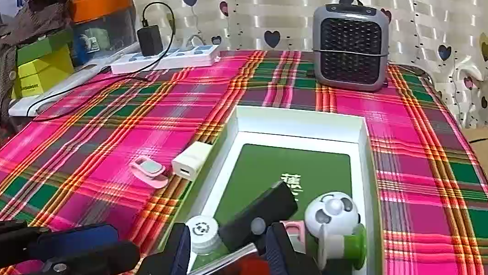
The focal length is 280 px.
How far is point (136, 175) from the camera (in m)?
0.297
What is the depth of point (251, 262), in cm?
17.0
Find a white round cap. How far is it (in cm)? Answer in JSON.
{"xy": [203, 226], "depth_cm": 20.8}
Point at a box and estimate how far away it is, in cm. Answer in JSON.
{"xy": [340, 135], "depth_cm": 29.4}
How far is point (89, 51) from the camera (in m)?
0.785
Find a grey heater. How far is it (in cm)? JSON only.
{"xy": [350, 35], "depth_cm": 35.1}
